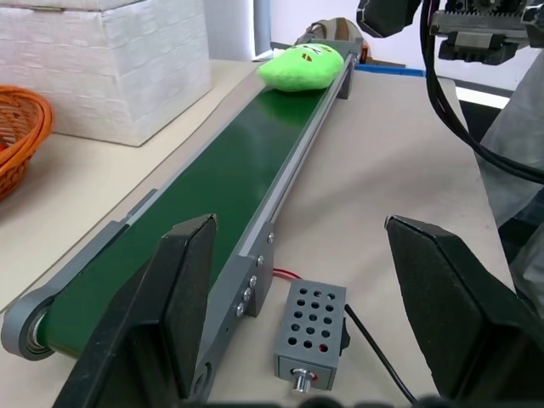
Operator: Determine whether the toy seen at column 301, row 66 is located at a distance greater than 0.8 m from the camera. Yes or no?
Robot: no
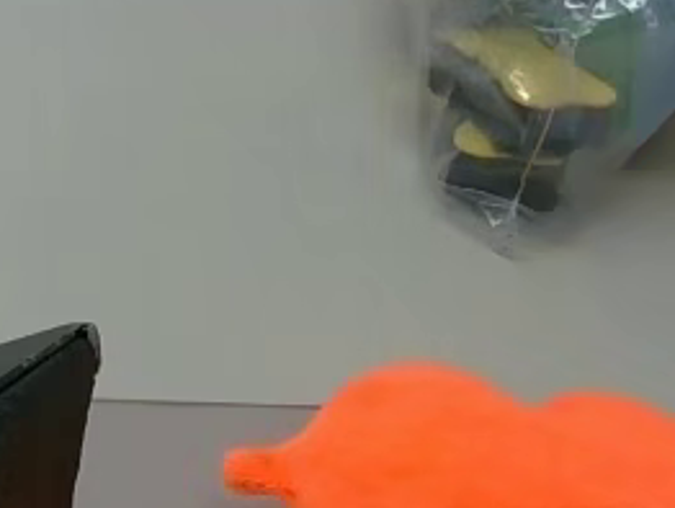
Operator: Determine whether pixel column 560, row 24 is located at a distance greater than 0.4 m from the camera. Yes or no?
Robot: no
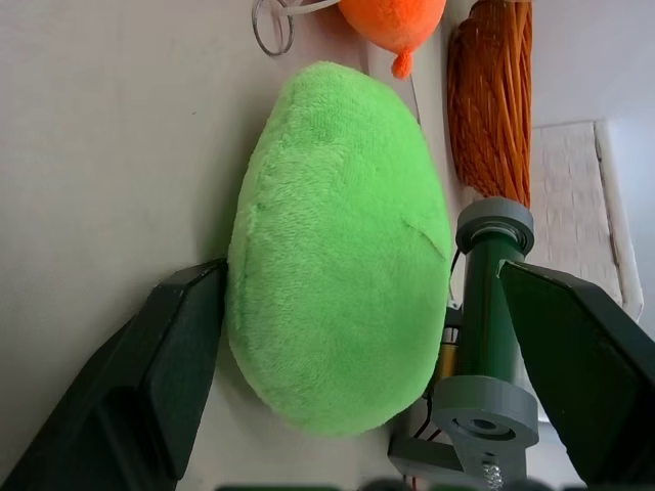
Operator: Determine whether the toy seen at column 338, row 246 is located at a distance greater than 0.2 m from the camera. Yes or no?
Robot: no
